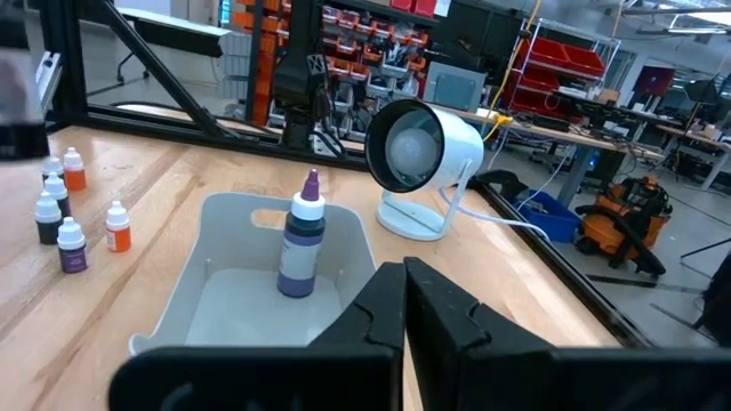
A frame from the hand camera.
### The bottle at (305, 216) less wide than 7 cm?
yes

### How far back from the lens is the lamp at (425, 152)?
approx. 45.2 cm

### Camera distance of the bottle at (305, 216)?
approx. 30.7 cm

